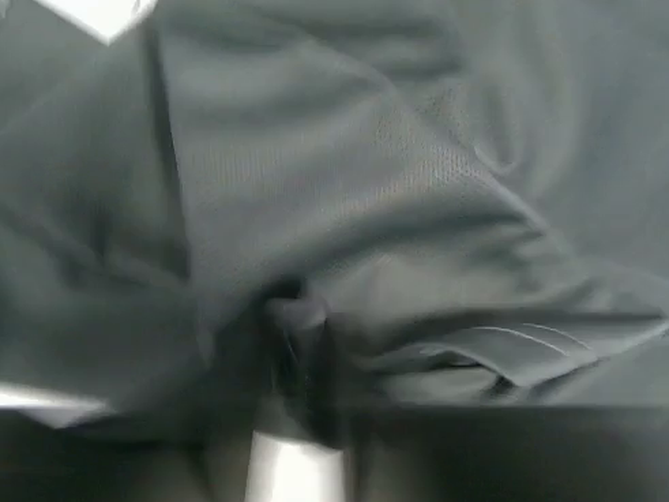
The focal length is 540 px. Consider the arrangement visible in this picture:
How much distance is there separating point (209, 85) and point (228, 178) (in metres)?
0.025

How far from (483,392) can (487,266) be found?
4.8 centimetres

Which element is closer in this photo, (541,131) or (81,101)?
(81,101)

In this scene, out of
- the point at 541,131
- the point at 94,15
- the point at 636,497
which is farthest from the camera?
the point at 541,131

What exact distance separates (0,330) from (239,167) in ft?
0.258

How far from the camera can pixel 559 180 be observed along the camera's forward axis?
0.194 meters

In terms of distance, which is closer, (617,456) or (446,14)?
(617,456)

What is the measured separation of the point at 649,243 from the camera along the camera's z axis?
0.220 m

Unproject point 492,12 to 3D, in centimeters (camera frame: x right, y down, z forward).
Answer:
(5.0, -7.5, 17.1)

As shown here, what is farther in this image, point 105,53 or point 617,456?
point 105,53

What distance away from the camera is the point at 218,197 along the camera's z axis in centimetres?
15.0

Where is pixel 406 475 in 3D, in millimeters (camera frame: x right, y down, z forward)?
(9, 30, 70)

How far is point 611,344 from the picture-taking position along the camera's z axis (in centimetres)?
22.2

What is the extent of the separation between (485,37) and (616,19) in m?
0.052

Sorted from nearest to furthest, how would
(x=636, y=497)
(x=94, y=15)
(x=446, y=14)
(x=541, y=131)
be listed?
1. (x=636, y=497)
2. (x=94, y=15)
3. (x=446, y=14)
4. (x=541, y=131)

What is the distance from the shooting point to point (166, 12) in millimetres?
138

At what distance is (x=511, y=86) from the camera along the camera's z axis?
17.9 centimetres

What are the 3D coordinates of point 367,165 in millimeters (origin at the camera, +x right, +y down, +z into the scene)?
(10, -26, 163)

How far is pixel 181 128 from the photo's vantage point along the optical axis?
0.145 metres

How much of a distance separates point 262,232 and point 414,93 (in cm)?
6.4

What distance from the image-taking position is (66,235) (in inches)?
5.68

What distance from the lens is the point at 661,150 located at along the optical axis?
20.8 cm

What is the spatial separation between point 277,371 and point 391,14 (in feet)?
0.370
